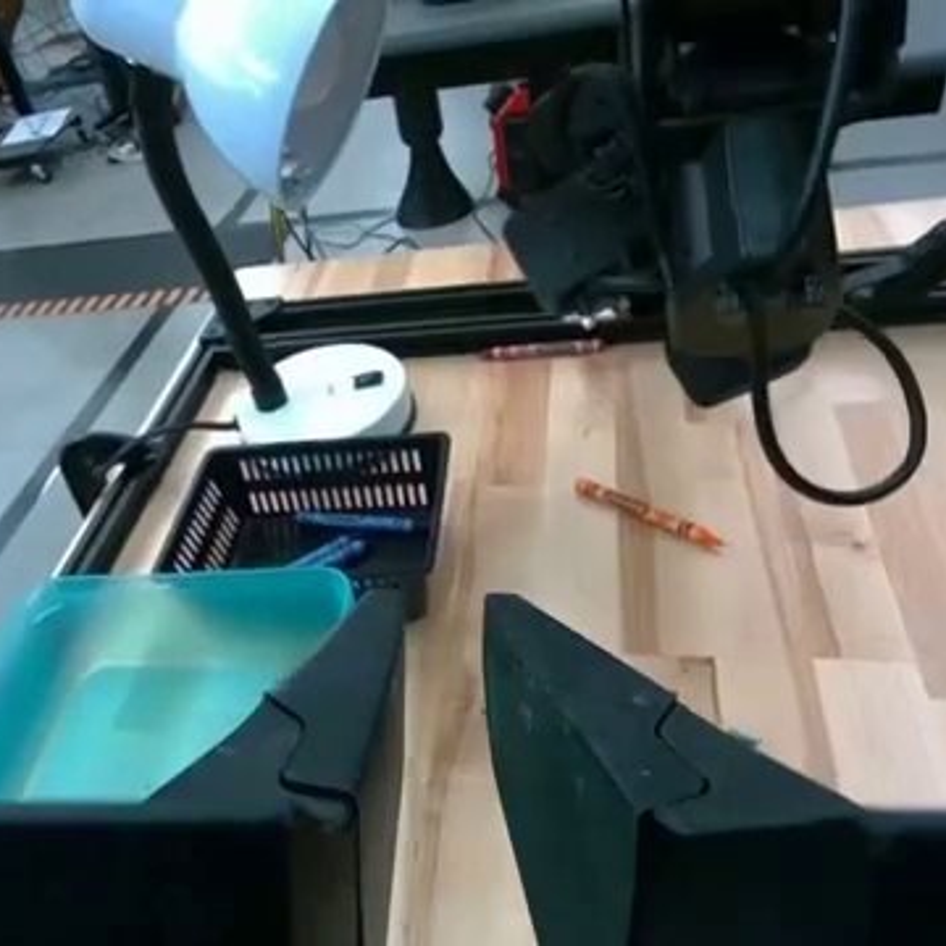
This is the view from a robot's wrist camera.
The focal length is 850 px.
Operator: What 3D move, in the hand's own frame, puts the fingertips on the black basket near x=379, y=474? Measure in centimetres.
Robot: It's 0.4 cm to the left, 11.8 cm down and 39.3 cm forward.
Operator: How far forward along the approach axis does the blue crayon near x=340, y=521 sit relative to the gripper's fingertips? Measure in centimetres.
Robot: That'd be 38.9 cm.
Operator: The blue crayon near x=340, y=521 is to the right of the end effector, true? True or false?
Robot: false
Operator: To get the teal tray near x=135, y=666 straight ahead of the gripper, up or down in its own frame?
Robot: To aim directly at the teal tray near x=135, y=666, the end effector must shift, in its own frame, down.
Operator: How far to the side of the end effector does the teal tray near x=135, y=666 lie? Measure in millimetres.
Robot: 143 mm to the left or so.
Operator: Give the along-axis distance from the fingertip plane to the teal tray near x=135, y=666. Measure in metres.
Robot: Still 0.320 m.
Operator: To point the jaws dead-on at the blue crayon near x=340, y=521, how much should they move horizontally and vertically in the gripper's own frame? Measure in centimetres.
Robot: The sideways and vertical offset from the gripper's axis to the blue crayon near x=340, y=521 is 2.9 cm to the left and 14.7 cm down.
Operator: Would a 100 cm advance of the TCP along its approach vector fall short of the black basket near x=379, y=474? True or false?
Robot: false
